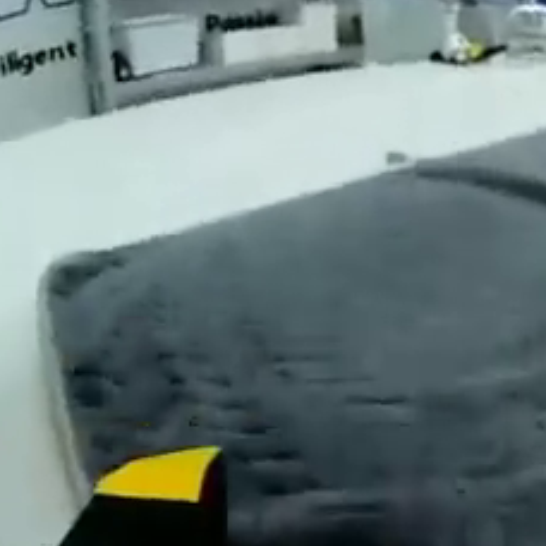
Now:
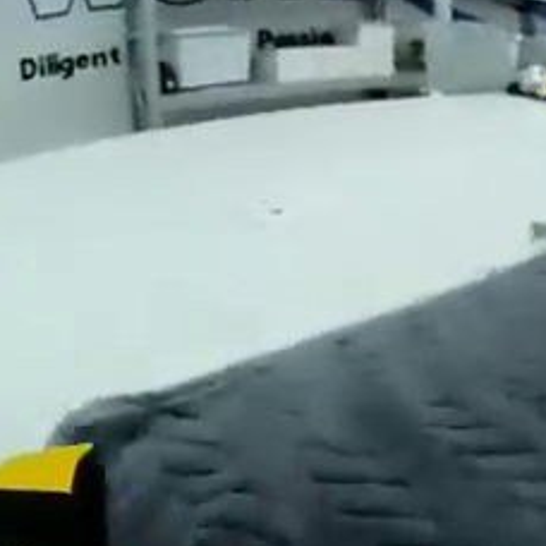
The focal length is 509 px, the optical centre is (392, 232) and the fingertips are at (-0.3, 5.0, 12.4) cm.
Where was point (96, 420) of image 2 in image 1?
[69, 265]
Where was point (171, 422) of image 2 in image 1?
[114, 265]
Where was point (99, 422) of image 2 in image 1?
[70, 266]
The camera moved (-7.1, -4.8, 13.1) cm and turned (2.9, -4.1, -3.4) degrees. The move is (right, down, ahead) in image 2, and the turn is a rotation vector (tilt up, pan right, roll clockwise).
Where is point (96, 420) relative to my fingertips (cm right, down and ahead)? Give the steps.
Same point in image 1: (69, 265)
Lens distortion: too large to triangulate
Depth ≈ 16.4 cm
Right of the camera ≈ -11.5 cm
Down from the camera ≈ 7.3 cm
From the fingertips = (right, down, depth) - fingertips = (-11.5, 7.3, 16.4) - (-0.3, 5.0, 12.4) = (-11.2, 2.3, 4.0) cm
Is that point where the fingertips would close? no
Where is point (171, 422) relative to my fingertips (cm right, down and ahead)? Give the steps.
Same point in image 1: (114, 265)
Lens distortion: too large to triangulate
Depth ≈ 17.8 cm
Right of the camera ≈ -8.8 cm
Down from the camera ≈ 7.5 cm
From the fingertips = (right, down, depth) - fingertips = (-8.8, 7.5, 17.8) - (-0.3, 5.0, 12.4) = (-8.5, 2.5, 5.4) cm
Is that point where the fingertips would close? no
